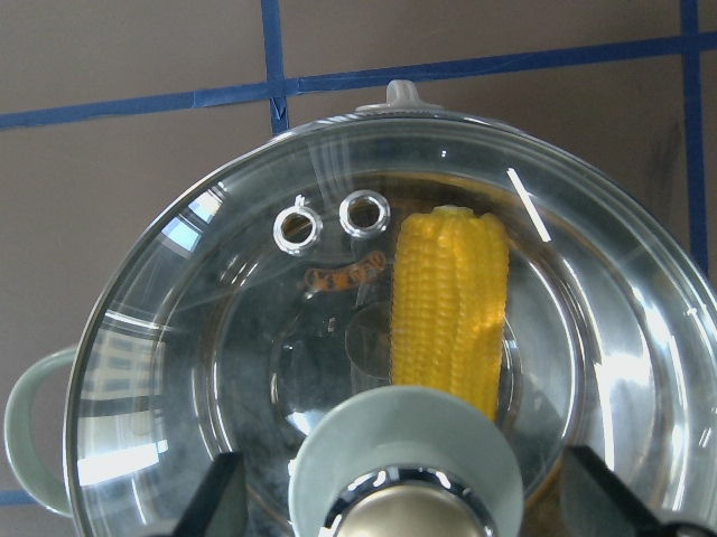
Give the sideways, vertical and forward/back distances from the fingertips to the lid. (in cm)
left by 7.0, up by 2.6, forward by 9.4
